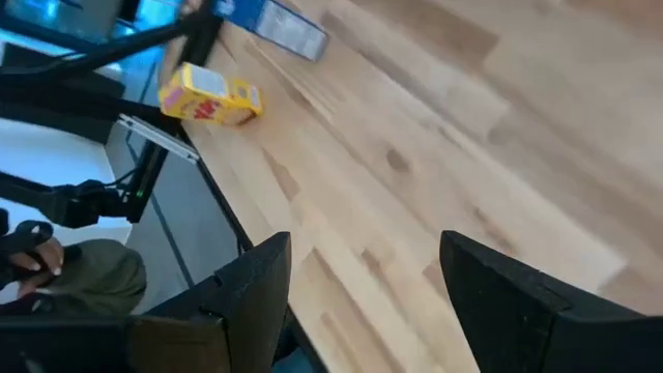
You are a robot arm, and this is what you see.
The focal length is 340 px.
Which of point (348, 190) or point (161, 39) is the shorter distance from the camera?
point (348, 190)
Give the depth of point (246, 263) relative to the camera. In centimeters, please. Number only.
8.1
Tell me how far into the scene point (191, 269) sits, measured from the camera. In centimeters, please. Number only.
225.4
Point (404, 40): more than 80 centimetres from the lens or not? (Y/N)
N
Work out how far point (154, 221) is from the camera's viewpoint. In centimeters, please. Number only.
264.4
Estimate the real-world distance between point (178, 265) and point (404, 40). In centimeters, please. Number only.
243.1
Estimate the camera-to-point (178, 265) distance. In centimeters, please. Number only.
236.1
